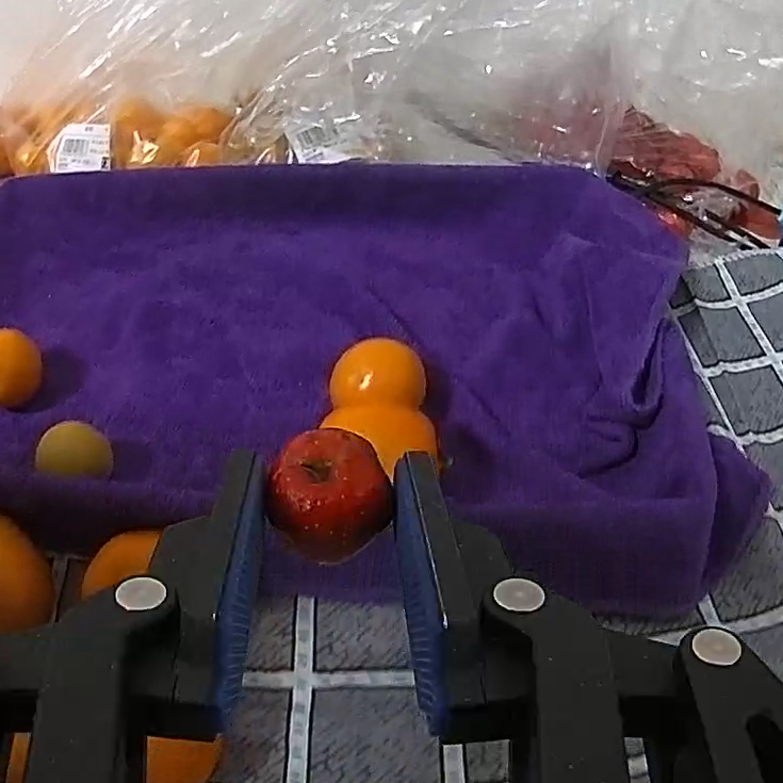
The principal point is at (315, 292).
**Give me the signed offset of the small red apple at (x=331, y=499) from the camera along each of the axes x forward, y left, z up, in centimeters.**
(10.5, 0.0, -3.2)

